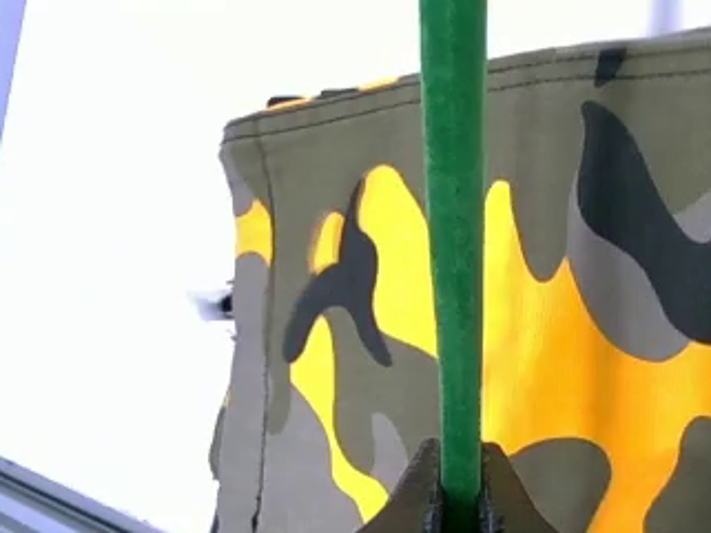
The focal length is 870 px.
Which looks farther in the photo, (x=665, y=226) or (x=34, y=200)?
(x=34, y=200)

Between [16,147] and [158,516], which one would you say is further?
[16,147]

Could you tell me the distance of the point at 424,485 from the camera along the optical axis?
0.120 meters

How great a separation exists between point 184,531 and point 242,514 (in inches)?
3.69

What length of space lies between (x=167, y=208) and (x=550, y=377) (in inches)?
10.57

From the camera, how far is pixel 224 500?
0.349 metres

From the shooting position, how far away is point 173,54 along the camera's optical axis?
1.616 feet

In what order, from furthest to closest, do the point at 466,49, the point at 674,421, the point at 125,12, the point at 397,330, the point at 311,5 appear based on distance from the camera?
the point at 125,12 → the point at 311,5 → the point at 397,330 → the point at 674,421 → the point at 466,49

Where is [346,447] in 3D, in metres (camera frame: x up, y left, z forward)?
(-0.067, 0.003, 0.320)

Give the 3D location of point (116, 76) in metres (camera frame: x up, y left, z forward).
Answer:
(0.106, 0.133, 0.528)

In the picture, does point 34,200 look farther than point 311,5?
Yes

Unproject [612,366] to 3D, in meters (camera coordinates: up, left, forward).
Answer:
(-0.031, -0.080, 0.260)

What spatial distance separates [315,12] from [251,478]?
0.707 ft

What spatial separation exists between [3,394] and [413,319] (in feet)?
1.160

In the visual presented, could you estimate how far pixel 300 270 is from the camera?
34.3 cm

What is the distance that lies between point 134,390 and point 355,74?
0.204 metres

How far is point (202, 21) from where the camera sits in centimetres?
48.0

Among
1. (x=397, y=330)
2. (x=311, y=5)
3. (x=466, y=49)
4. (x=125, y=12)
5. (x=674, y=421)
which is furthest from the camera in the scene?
(x=125, y=12)

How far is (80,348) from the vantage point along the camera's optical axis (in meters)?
0.511

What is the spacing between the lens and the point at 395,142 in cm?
31.4

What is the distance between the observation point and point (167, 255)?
0.469 metres

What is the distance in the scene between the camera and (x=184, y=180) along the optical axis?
1.537 feet

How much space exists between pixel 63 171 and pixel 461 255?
1.624 feet
